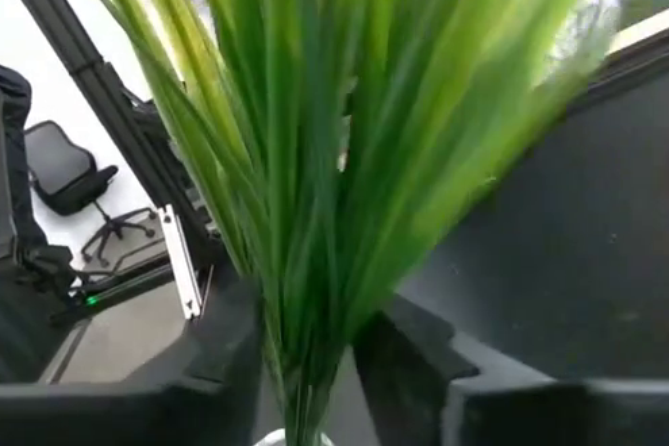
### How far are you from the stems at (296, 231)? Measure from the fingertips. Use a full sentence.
The gap from the gripper tips to the stems at (296, 231) is around 1.2 in.

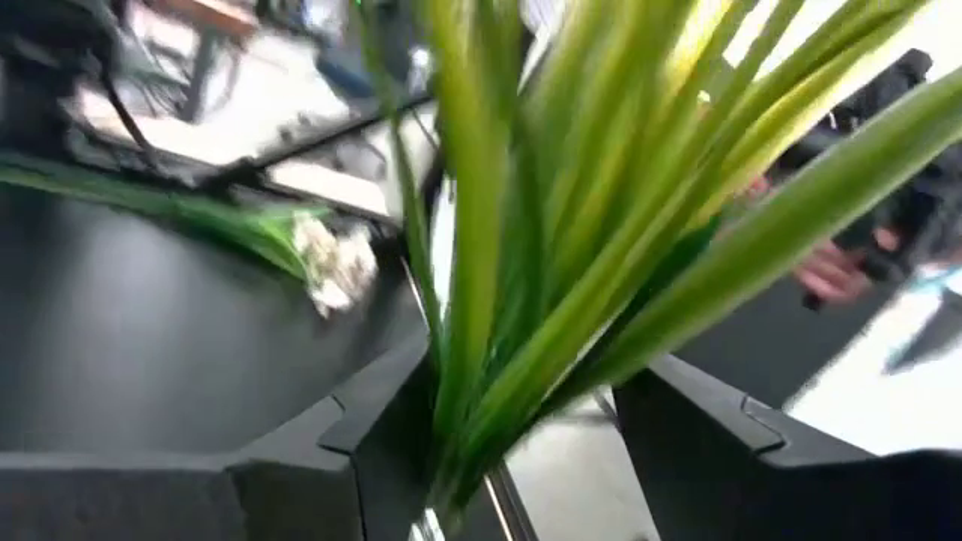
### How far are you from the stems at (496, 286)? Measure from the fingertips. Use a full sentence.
The gap from the gripper tips to the stems at (496, 286) is around 1.4 in.

